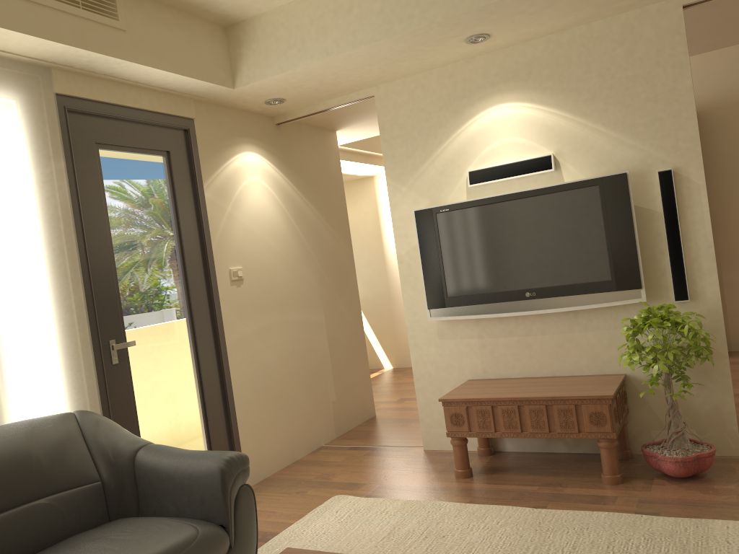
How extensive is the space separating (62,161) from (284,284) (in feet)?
6.33

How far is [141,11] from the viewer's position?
351cm

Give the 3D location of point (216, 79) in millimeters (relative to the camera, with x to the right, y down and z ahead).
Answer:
(-951, -1230, 3989)

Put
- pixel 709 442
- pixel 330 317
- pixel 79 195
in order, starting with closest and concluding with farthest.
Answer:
pixel 79 195, pixel 709 442, pixel 330 317

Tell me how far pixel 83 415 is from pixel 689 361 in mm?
3000

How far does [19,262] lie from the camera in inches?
120

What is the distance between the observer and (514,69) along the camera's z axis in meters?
4.04

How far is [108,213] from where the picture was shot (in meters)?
3.60

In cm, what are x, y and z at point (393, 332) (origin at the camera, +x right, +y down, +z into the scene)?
(31, 71, 827)

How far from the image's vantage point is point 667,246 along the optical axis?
3664 millimetres

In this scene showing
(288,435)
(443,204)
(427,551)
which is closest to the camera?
(427,551)

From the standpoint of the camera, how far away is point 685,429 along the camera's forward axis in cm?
373

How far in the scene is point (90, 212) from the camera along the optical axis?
3457 mm

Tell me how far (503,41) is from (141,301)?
8.77ft

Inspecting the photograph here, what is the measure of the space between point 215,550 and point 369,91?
10.5 feet

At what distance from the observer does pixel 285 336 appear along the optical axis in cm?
479

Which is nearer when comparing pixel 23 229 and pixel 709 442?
pixel 23 229

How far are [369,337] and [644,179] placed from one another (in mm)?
5170

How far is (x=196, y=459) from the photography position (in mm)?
2732

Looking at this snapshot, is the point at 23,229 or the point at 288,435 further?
the point at 288,435

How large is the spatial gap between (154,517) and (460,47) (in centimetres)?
308

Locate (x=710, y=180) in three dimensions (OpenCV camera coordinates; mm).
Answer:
(3414, -965, 6407)

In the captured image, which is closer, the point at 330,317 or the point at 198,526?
the point at 198,526
